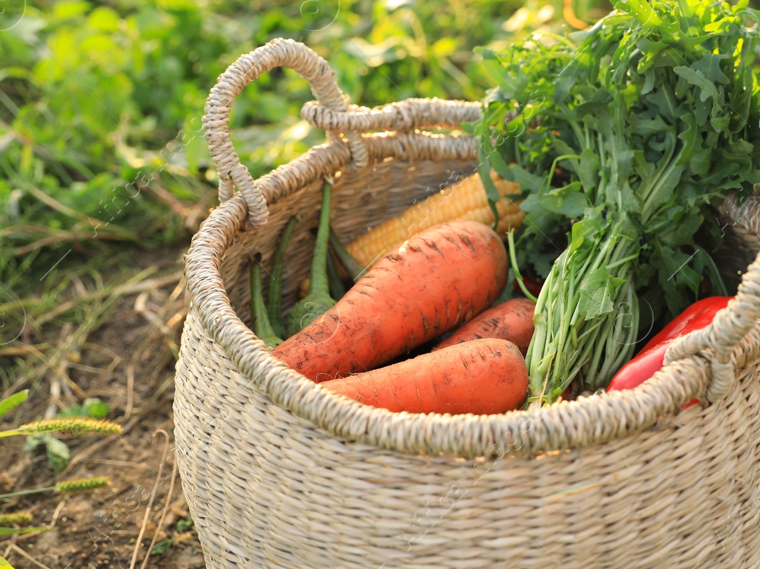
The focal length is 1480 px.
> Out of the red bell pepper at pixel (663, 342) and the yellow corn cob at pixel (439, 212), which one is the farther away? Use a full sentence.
Of the red bell pepper at pixel (663, 342) and the yellow corn cob at pixel (439, 212), the one sitting further away is the yellow corn cob.
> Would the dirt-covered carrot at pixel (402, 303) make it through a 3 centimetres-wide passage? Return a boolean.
false
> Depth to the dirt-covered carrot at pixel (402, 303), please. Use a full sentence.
The distance from the camera to the dirt-covered carrot at pixel (402, 303) comes out to 81 centimetres.
